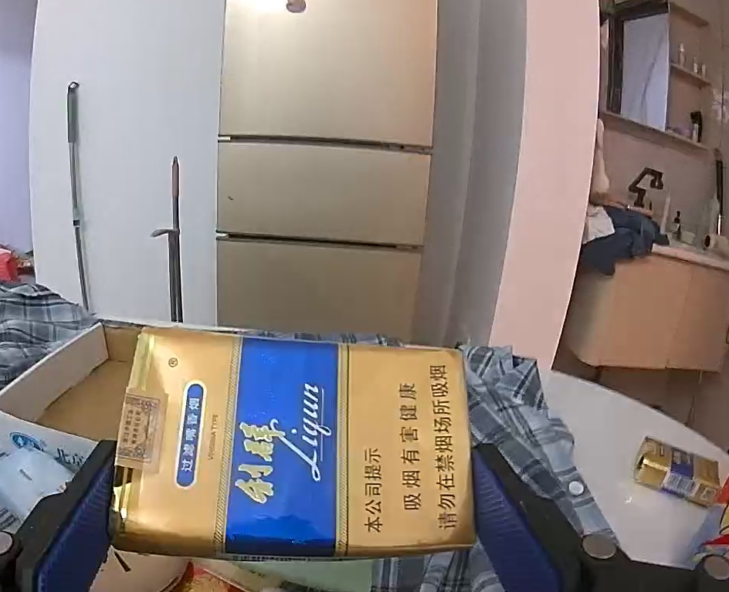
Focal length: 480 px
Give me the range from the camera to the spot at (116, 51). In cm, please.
Roughly 140.7 cm from the viewpoint.
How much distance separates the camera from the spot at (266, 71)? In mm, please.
Its depth is about 1035 mm.
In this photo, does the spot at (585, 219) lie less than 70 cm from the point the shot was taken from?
nope
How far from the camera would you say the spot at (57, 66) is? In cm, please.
Its depth is about 139.3 cm.
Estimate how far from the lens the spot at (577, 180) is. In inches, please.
About 48.5 in from the camera.
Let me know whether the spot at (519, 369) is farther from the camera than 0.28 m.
yep
